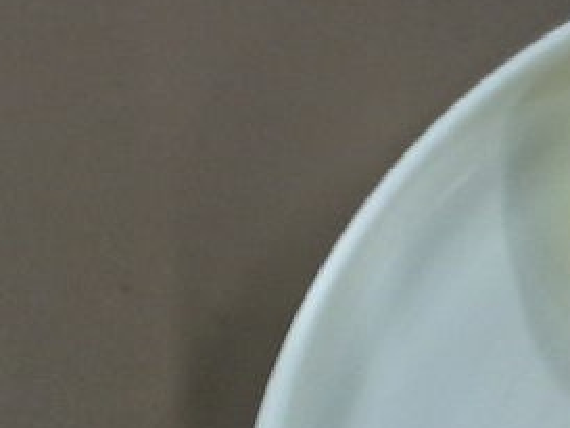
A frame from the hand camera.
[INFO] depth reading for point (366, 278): 15.4cm
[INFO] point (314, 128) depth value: 15.3cm
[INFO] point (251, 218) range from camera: 15.2cm
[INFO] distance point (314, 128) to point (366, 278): 2.5cm
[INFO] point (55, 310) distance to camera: 14.7cm
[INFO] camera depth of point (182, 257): 15.1cm
